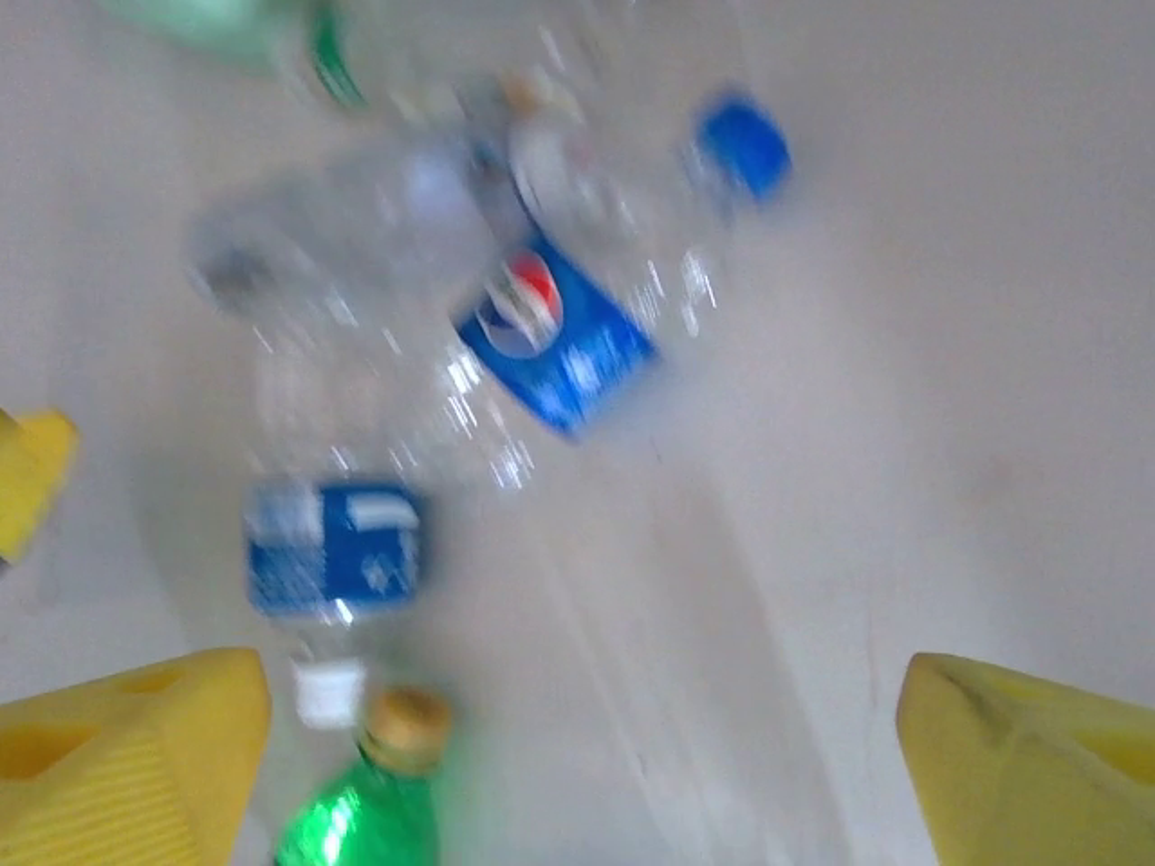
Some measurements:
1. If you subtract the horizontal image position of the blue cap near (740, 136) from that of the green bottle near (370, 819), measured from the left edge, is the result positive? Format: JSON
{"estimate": "no"}
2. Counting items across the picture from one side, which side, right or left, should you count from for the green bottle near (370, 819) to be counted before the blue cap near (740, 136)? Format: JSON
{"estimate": "left"}
